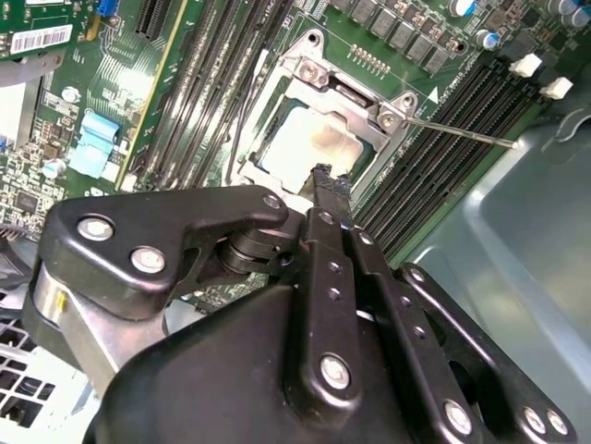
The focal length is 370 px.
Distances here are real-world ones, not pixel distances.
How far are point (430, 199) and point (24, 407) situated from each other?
0.892 ft

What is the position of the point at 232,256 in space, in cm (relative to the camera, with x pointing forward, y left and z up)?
(10.8, 1.8, -1.1)

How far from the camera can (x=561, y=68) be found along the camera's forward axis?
174 mm

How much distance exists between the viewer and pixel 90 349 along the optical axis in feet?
0.212

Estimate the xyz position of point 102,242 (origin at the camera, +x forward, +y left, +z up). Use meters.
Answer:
(0.067, 0.035, -0.004)

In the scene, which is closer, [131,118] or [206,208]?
[206,208]

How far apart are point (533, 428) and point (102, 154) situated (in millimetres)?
211

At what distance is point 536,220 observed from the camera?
16.7 cm

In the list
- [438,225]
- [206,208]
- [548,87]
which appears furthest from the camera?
[438,225]

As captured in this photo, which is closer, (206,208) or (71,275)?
(71,275)

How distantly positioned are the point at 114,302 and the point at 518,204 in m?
0.186

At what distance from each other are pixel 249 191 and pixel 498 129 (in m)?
0.146

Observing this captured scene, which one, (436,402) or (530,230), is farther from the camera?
(530,230)

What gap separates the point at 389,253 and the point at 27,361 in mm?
245

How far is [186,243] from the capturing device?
0.276 feet

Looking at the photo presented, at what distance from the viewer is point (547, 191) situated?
169 mm

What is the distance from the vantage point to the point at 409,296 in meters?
0.098

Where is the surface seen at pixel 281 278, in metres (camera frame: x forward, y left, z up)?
(0.112, 0.004, -0.018)

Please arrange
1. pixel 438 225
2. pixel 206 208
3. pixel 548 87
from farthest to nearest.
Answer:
pixel 438 225 > pixel 548 87 > pixel 206 208

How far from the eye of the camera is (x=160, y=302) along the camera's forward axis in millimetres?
69

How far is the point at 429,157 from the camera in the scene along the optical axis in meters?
0.197

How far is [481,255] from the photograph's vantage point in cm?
18.4

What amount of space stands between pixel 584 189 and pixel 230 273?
5.96 inches
